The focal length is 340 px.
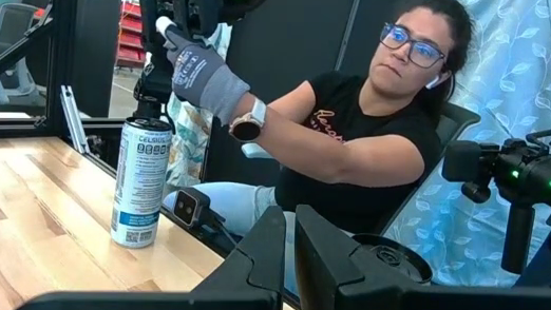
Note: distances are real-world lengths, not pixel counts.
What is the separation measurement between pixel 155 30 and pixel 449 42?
51.7cm

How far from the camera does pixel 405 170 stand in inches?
23.71

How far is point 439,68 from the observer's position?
65.6 centimetres

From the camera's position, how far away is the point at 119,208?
1.327 feet

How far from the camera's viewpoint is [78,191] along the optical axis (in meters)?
0.516

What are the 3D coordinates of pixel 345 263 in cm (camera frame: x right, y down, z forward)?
(1.4, 2.2, 6.8)

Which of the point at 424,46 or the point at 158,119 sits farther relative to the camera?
the point at 424,46

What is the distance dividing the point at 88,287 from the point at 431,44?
2.131 ft

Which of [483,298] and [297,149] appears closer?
[483,298]

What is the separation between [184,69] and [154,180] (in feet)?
0.452

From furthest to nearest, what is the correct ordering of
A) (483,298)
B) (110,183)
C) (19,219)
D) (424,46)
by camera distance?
(424,46) > (110,183) > (19,219) > (483,298)

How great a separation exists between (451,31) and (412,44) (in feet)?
0.236

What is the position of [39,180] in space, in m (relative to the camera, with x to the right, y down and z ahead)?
(-0.372, 0.041, 0.513)

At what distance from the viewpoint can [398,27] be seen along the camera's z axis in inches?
25.53

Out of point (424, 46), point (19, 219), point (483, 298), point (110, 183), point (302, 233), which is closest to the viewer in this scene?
point (483, 298)

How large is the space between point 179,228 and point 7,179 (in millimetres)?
276

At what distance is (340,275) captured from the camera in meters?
0.064

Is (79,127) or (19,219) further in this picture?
(79,127)

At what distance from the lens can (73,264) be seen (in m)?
0.364

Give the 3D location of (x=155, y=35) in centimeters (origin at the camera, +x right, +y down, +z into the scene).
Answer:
(-14.1, -14.0, 39.5)

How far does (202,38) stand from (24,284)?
322 millimetres

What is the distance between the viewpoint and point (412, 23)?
0.637m

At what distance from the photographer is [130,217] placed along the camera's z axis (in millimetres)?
403
